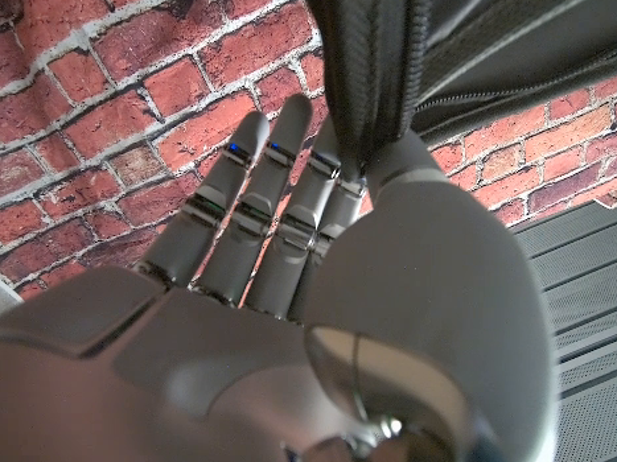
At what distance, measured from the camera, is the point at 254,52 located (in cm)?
48.3

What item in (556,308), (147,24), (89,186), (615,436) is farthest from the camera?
(556,308)

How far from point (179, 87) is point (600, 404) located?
1.600 meters

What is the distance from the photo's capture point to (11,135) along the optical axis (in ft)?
1.623

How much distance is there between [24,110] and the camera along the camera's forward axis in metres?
0.486

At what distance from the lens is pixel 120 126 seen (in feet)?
1.533

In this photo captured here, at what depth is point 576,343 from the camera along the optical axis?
1229 mm

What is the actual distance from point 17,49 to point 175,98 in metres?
0.255

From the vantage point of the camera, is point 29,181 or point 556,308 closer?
point 29,181

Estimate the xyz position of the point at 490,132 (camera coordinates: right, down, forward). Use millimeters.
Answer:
(398, -198, 664)

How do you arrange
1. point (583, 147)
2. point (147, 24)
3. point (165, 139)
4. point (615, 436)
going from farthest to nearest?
1. point (615, 436)
2. point (583, 147)
3. point (165, 139)
4. point (147, 24)

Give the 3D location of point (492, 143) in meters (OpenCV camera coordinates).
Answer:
(0.408, -0.180, 0.675)

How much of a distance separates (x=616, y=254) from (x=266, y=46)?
1.883m

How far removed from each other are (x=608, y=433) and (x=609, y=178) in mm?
849

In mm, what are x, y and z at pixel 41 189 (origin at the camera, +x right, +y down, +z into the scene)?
(-505, -72, 540)

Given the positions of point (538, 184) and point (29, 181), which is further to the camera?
point (538, 184)

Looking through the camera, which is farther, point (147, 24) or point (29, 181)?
point (29, 181)

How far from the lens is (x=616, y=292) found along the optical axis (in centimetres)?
133.9

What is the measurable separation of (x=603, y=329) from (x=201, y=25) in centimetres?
171.9

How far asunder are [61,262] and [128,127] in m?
0.345

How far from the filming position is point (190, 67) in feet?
1.510

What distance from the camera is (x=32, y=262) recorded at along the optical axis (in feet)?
1.911

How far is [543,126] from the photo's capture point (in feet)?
2.212
